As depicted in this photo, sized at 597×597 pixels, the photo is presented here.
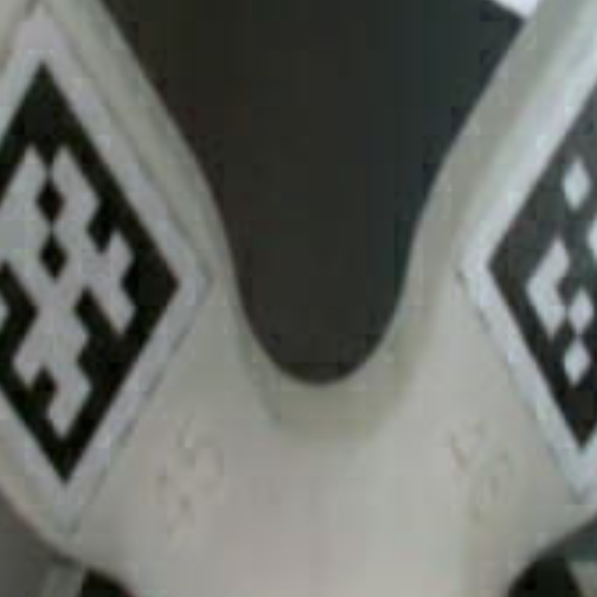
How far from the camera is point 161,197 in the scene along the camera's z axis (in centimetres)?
6.4

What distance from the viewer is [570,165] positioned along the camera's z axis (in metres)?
0.07

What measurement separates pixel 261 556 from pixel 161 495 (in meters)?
0.01

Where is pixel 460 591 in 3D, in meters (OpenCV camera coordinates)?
(0.022, 0.022, 0.076)

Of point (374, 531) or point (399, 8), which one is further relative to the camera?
point (399, 8)

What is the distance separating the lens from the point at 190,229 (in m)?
0.07

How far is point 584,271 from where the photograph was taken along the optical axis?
0.07 metres

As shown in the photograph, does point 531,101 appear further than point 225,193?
No

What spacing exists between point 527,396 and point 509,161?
17 mm

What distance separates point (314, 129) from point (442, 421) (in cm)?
11.1

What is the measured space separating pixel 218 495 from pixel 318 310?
0.11 m

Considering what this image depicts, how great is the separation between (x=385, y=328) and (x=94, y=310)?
132 mm

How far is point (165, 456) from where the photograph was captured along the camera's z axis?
0.07 meters

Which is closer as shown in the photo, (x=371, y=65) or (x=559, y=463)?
(x=559, y=463)

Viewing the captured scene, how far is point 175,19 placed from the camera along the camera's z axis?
0.542ft

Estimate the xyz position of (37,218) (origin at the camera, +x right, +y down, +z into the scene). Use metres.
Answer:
(-0.029, -0.005, 0.062)

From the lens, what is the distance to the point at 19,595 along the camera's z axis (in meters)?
0.19

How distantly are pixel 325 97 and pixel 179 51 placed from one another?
0.04 meters

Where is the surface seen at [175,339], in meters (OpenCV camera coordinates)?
(-0.015, 0.003, 0.067)

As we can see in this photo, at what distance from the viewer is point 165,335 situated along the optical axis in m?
0.07

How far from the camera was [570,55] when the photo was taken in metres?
0.06
